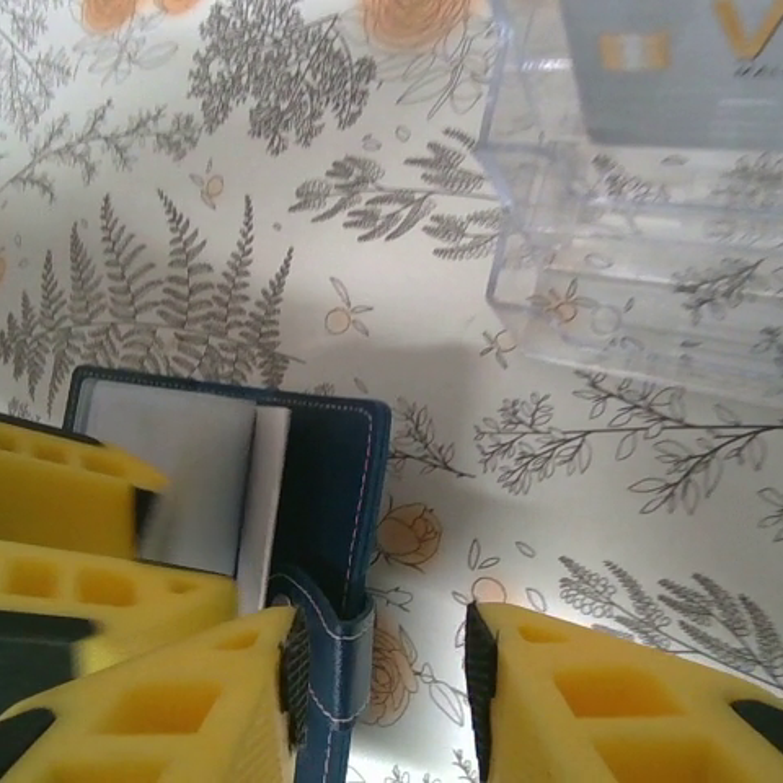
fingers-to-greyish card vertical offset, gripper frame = Up: 0.075 m
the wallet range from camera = 0.146 m
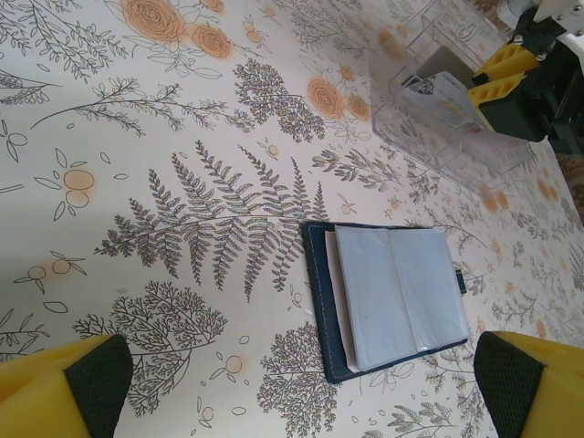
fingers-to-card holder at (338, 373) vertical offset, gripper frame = Down: 0.108 m
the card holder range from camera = 0.218 m
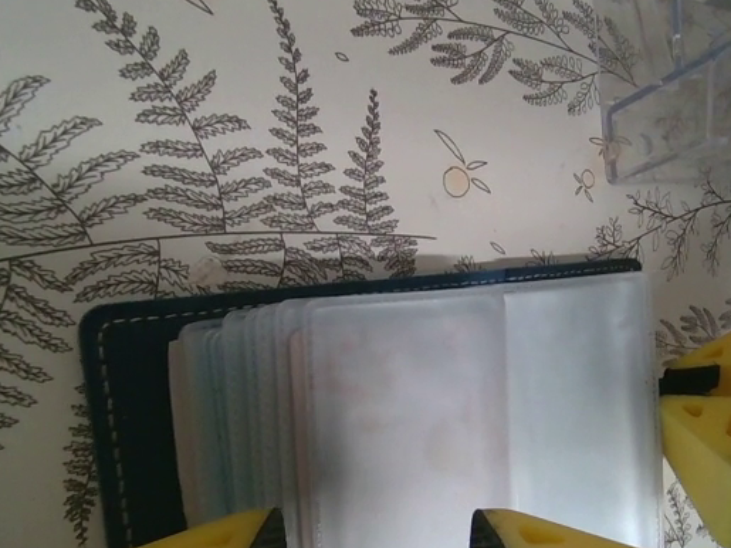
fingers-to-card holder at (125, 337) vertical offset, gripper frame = Up: 0.027 m
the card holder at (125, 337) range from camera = 0.100 m
